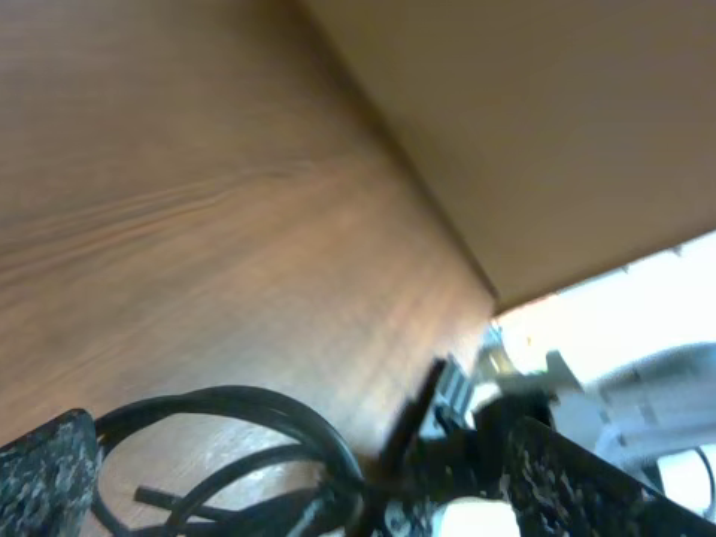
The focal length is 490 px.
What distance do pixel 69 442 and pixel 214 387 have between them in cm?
31.7

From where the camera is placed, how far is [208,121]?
1.731 ft

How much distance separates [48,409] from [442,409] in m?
0.41

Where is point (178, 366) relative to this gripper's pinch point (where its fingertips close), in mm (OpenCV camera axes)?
(-129, 42, 269)

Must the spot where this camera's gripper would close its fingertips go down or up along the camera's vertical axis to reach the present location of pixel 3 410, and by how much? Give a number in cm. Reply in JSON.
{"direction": "down", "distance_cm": 4.9}

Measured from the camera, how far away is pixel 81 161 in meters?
0.38

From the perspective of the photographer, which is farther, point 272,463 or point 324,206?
point 324,206

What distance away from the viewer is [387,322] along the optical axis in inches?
24.60

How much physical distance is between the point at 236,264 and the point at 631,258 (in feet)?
2.33

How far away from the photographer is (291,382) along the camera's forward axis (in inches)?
17.72

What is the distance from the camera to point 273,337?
1.504ft

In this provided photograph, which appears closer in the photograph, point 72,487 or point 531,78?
point 72,487

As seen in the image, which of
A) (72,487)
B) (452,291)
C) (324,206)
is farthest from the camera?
(452,291)

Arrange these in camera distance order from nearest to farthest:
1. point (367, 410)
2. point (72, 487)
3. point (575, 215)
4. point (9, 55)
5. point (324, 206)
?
point (72, 487) → point (9, 55) → point (367, 410) → point (324, 206) → point (575, 215)

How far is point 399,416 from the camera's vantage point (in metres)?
0.56

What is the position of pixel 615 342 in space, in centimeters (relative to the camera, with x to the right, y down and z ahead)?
(130.3, 37.7, 259.3)

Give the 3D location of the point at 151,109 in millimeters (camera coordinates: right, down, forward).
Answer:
(-207, -159, 466)

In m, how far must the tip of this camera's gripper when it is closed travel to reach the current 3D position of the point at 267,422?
0.33

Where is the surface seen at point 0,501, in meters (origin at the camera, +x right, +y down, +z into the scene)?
(-0.048, 0.032, 0.060)

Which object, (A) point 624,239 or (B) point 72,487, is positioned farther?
(A) point 624,239

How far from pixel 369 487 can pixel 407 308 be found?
28.9 cm

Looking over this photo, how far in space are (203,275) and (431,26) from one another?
0.68 meters

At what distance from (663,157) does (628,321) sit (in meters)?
2.00

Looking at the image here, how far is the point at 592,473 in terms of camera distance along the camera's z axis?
0.246ft

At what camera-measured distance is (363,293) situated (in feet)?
2.01

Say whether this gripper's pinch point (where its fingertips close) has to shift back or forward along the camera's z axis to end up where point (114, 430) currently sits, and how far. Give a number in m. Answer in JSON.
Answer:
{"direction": "forward", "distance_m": 0.210}

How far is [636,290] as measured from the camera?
249.1 cm
